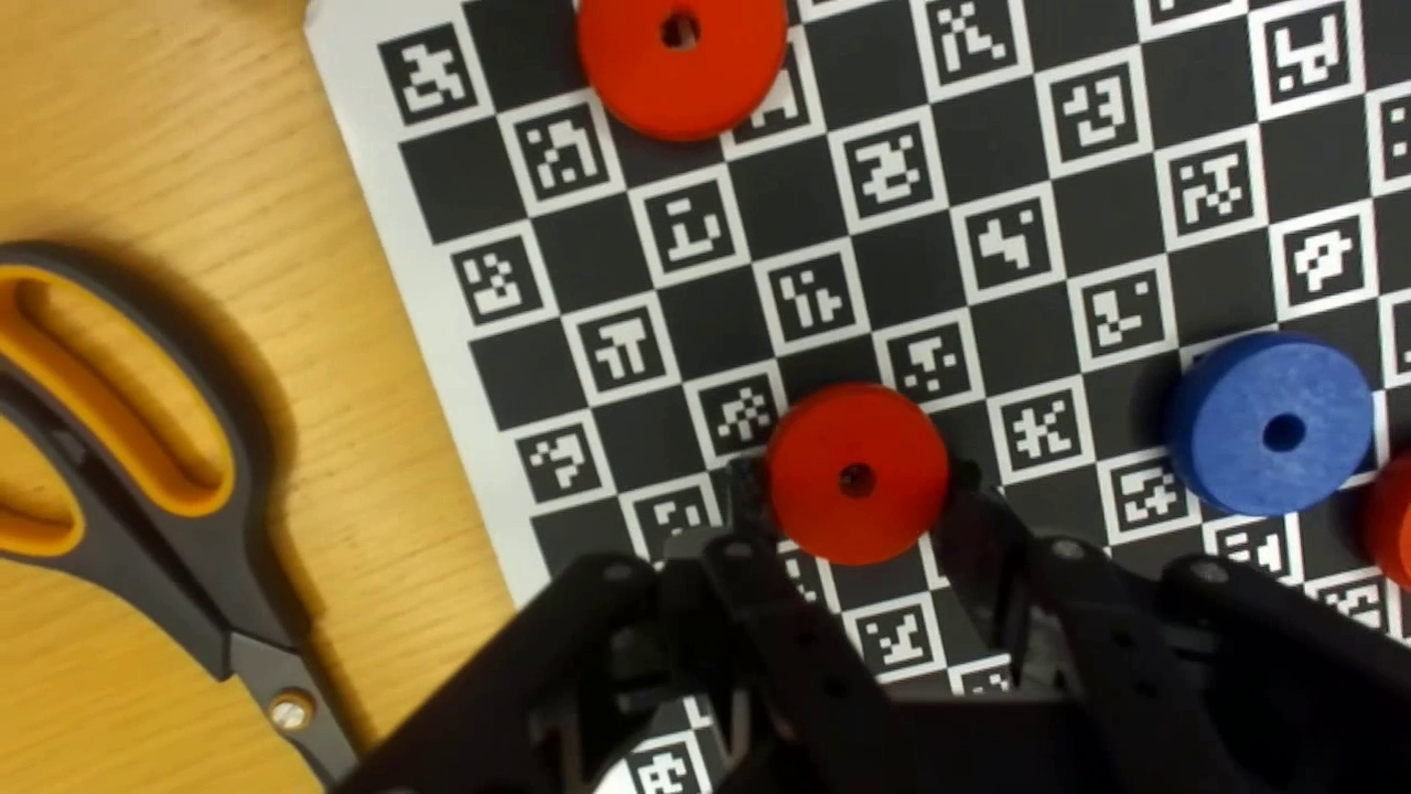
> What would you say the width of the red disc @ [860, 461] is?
Somewhere near 3.5 centimetres.
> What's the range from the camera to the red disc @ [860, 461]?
15.8 centimetres.
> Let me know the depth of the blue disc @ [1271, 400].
About 15.8 centimetres.
